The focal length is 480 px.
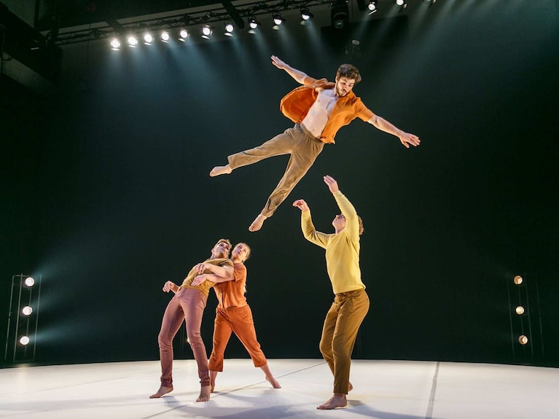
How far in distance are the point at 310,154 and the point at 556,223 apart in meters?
3.82

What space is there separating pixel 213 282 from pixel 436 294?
13.1ft

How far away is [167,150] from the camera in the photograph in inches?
316

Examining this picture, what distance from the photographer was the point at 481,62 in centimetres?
698

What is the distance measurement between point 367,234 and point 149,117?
4.10 meters

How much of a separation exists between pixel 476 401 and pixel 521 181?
3.82m

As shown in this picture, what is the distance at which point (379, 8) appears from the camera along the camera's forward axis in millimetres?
7570

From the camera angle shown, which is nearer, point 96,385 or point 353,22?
point 96,385

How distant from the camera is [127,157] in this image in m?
8.04

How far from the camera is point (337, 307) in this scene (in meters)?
3.64

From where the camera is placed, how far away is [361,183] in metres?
7.34

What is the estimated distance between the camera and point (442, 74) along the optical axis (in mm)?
7168

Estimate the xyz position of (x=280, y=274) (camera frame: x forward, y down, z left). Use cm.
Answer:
(742, 99, -2)

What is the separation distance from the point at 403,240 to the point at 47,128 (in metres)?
6.03

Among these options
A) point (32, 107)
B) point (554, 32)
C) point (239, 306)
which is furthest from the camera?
point (32, 107)

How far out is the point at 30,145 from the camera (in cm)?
774

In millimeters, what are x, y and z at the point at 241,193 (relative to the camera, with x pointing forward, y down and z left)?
(7781, -257, 606)

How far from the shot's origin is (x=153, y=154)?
802 centimetres

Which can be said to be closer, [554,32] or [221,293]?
[221,293]

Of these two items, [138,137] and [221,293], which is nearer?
[221,293]

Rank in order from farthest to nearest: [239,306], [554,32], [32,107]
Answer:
[32,107] > [554,32] > [239,306]

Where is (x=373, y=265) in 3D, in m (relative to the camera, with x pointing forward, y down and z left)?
(7.10, 0.83, -1.39)

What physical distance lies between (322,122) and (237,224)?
412cm
